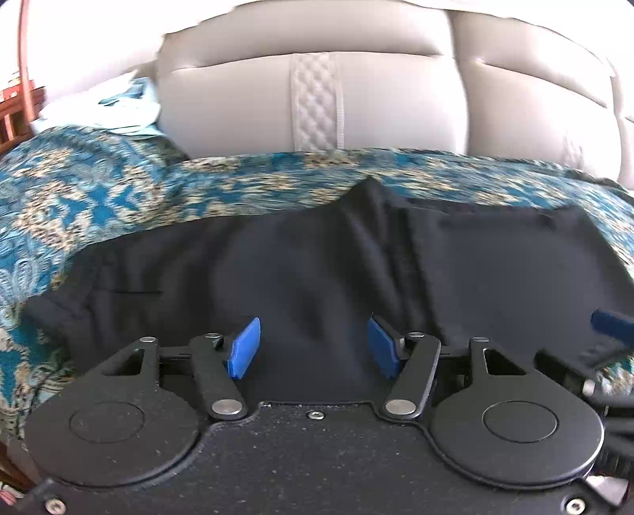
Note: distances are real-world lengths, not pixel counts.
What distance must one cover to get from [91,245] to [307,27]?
563mm

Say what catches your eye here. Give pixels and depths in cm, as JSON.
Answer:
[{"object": "blue patterned cover", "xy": [99, 197], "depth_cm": 35.1}]

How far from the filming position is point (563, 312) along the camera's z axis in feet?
0.662

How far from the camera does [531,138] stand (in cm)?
53.3

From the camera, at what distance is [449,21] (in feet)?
1.629

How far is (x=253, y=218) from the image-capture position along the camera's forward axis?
30.7 cm

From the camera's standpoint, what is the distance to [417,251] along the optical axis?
264mm

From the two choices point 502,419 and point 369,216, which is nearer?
point 502,419

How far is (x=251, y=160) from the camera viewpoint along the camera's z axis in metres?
0.534

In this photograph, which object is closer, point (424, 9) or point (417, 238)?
point (417, 238)

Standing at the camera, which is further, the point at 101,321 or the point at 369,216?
the point at 369,216

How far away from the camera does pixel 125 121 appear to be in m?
0.471

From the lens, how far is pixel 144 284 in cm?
24.1

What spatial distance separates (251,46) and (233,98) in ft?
0.431

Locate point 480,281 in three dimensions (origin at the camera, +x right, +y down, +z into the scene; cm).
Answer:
(14.7, 2.8, 23.8)

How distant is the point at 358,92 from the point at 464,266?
421 millimetres

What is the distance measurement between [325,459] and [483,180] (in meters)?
0.501

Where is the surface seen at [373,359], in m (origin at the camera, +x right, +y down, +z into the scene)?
(0.039, 0.075, 0.194)
